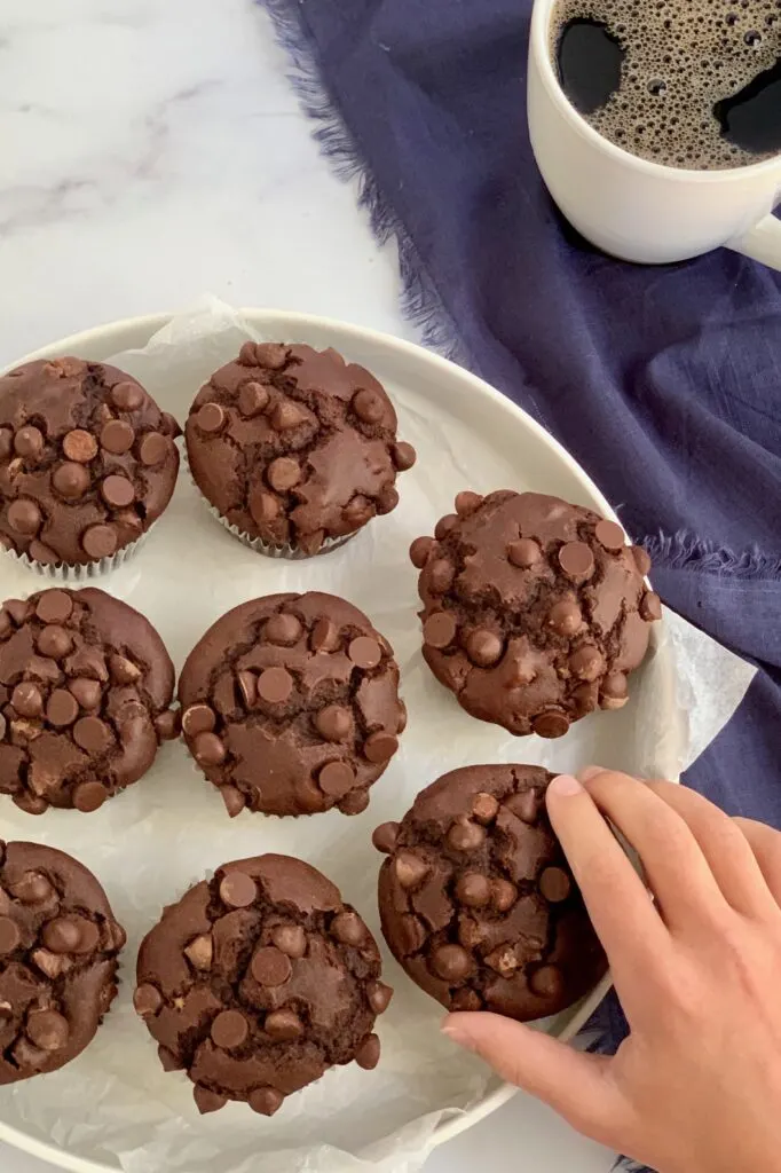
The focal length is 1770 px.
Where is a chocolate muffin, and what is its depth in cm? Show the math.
Pixel: (487, 896)
Edge pixels: (438, 781), (536, 1016)
Apparent size = √((536 - 438)² + (1016 - 781)²) = 255 px
Real size ≈ 7.2 cm
Distance from the camera = focal length · real size / apparent size = 1770 · 7.2 / 255 = 50.0 cm
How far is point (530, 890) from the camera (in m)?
0.501
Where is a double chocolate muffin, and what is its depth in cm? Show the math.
Pixel: (260, 984)
Edge pixels: (188, 1073), (338, 890)
Apparent size = √((338 - 188)² + (1073 - 890)²) = 237 px
Real size ≈ 6.6 cm
Distance from the camera = focal length · real size / apparent size = 1770 · 6.6 / 237 = 49.3 cm
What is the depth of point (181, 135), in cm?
60.3
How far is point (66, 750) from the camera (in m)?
0.506
